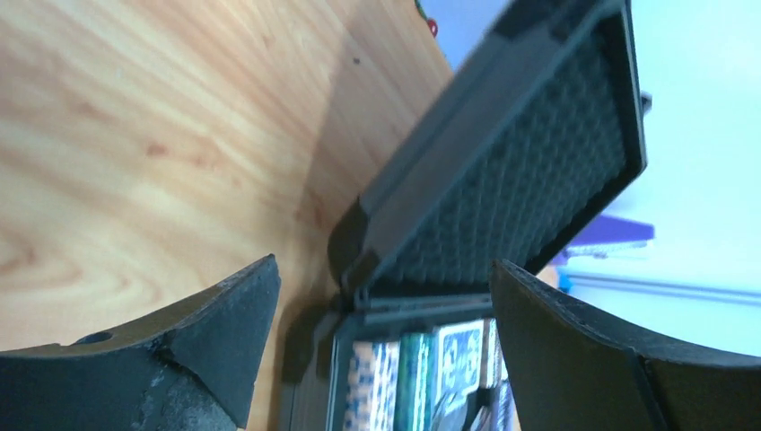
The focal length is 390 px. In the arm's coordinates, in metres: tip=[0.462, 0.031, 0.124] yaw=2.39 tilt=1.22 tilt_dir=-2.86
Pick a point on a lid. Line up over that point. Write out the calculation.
Lid: at (511, 180)
Going straight down, the gripper lands at: (218, 254)
Error right in the picture ~ 0.163 m
Error up in the picture ~ 0.054 m
Picture right, in the arm's axes = (cos(yaw), sin(yaw)) = (cos(2.39), sin(2.39)) = (-0.731, 0.683)
Picture up, in the arm's axes = (-sin(yaw), cos(yaw)) = (-0.683, -0.731)
Move = error right * picture right + error up * picture up = 0.163 * (-0.731, 0.683) + 0.054 * (-0.683, -0.731) = (-0.156, 0.072) m
Goal = tip + move = (0.462, 0.031) + (-0.156, 0.072) = (0.306, 0.103) m
Length of the move = sqrt((-0.156)**2 + 0.072**2) = 0.172 m
Lined up before moving (within 0.02 m)? 0.172 >= 0.02, so no
